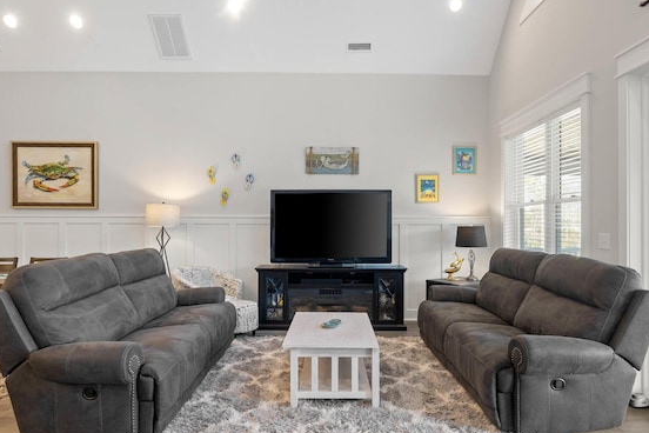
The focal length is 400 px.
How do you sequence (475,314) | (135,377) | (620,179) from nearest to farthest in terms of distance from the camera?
(135,377), (620,179), (475,314)

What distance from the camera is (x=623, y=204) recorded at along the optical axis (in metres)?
2.72

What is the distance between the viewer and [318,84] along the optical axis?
5.06 meters

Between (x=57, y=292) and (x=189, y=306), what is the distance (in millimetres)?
1427

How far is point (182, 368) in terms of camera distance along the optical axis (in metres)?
2.36

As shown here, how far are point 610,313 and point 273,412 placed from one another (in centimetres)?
204

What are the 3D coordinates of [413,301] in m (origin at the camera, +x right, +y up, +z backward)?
(1.11, -1.07, -5.02)

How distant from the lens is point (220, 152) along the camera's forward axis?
5.06 metres

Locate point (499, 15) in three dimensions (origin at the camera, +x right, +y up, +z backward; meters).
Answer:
(1.97, 2.26, -4.53)

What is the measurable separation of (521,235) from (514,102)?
145 cm

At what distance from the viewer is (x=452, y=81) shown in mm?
5079

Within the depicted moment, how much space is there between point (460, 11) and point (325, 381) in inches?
162

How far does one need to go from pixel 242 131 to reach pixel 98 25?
1.93 meters

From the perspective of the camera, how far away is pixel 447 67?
197 inches

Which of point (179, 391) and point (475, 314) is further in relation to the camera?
point (475, 314)

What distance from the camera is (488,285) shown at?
11.8ft

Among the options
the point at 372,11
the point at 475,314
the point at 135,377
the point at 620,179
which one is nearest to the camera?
the point at 135,377

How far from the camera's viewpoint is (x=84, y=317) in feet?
7.95

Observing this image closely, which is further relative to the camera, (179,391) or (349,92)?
(349,92)

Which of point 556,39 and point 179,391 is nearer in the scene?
point 179,391

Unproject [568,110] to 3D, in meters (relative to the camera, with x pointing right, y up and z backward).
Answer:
(2.08, 0.91, -3.41)

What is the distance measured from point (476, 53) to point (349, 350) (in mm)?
4003

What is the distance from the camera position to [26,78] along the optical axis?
5028mm
